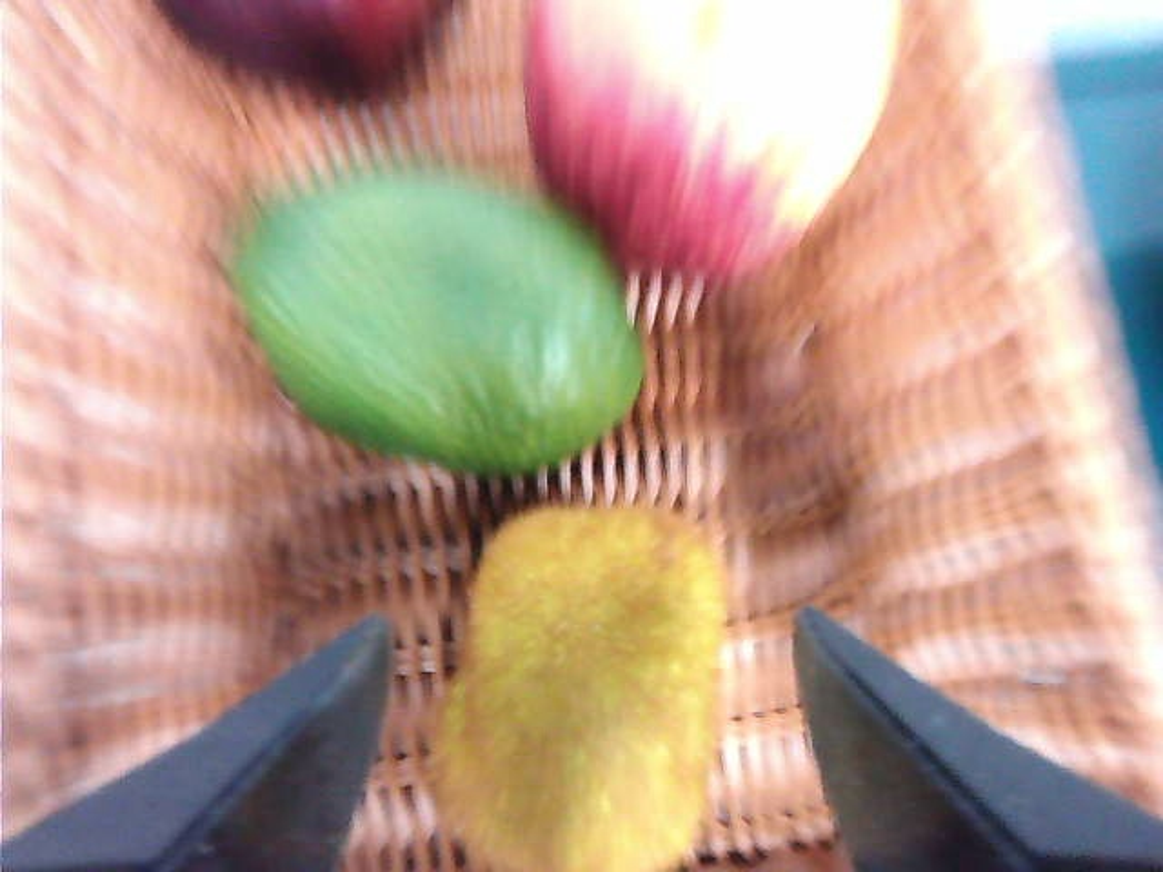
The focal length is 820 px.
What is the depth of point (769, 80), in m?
0.15
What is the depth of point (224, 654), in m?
0.17
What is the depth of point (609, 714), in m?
0.14
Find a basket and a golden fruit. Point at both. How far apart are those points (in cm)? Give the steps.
Basket: at (945, 511), depth ≈ 17.2 cm
Golden fruit: at (578, 691), depth ≈ 14.0 cm
Gap across the image ≈ 8.1 cm
Depth gap = 17.2 − 14.0 = 3.2 cm
Total distance = √(gap across the image² + depth gap²) = √(8.1² + 3.2²) = 8.7 cm
